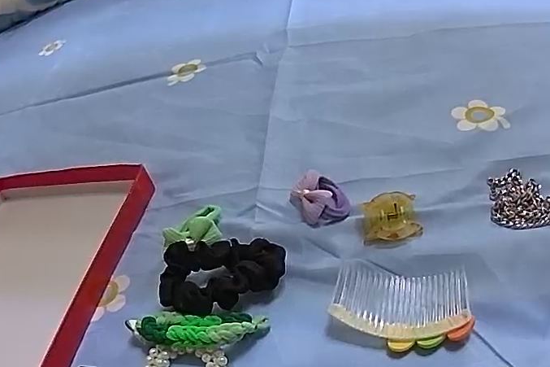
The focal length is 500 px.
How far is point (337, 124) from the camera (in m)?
0.424
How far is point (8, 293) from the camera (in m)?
0.386
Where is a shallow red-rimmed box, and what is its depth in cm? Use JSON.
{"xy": [107, 239], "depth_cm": 36.5}
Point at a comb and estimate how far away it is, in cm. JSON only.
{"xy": [400, 308], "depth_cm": 29.6}
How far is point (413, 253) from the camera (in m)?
0.316
